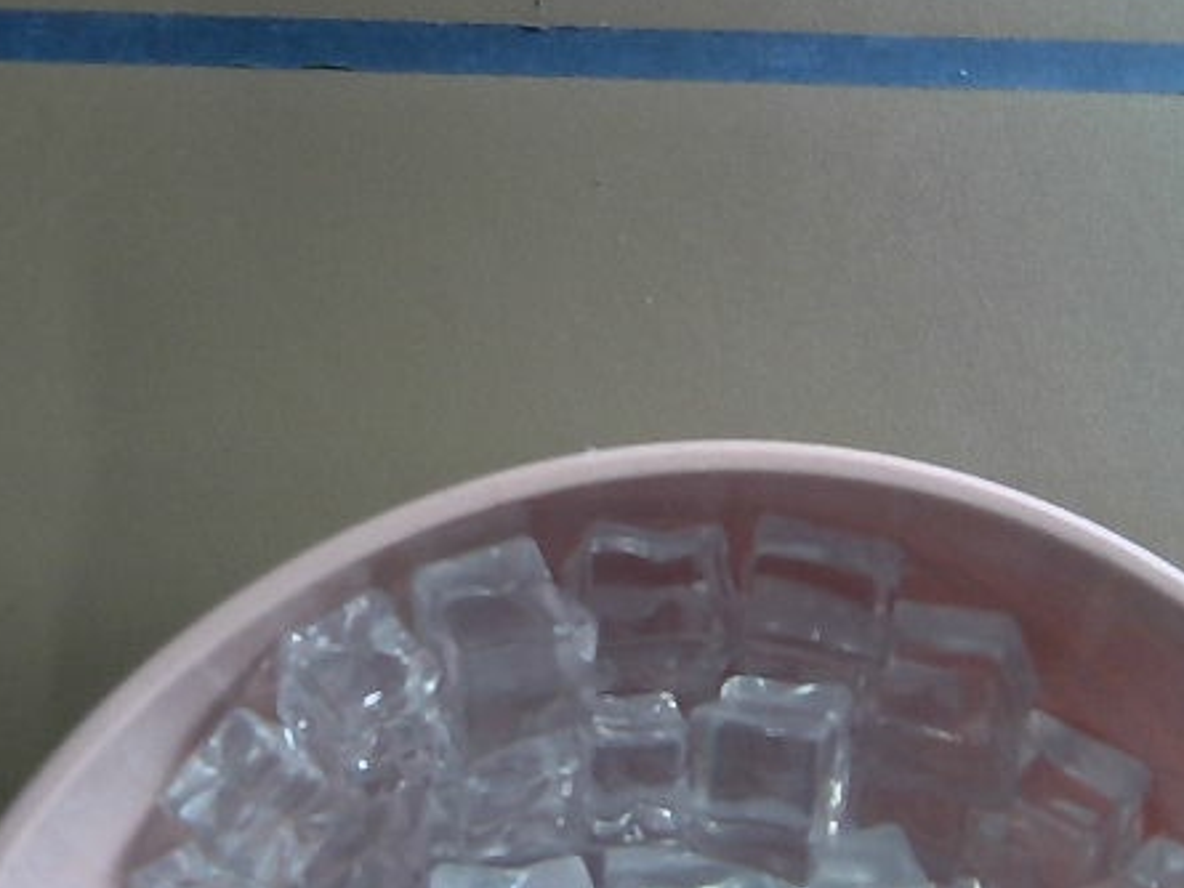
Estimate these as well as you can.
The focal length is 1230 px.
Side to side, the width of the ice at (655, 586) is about 22mm.
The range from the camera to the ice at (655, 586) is 192mm.
